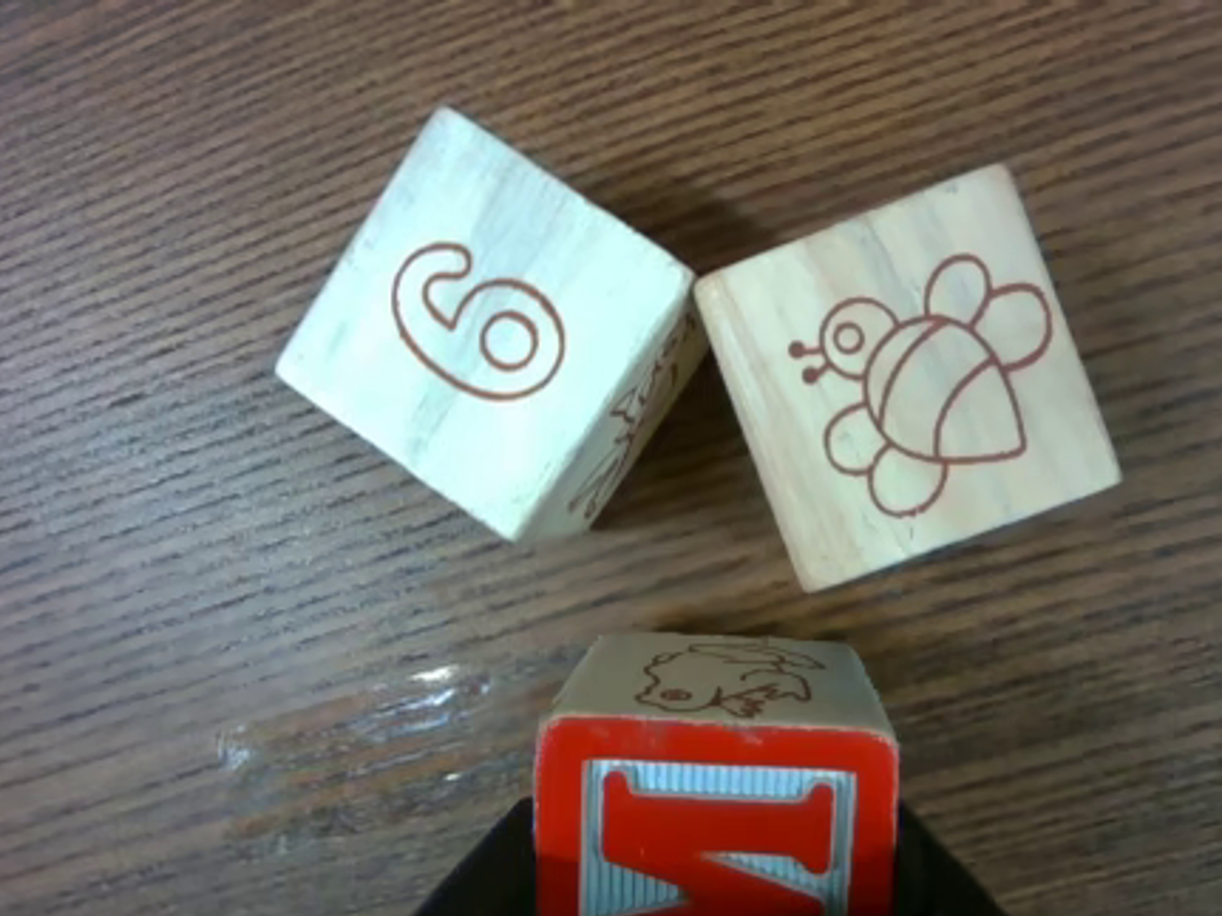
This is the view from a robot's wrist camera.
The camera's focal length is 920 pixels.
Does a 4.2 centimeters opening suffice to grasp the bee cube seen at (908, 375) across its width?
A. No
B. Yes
B.
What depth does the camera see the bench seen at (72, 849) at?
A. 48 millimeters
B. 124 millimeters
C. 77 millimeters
B.
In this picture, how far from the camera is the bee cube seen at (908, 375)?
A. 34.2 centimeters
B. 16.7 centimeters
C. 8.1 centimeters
C.
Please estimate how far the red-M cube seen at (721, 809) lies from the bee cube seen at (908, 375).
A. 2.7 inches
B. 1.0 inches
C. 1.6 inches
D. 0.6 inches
C.
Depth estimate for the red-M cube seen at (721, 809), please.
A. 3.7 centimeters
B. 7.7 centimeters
B.
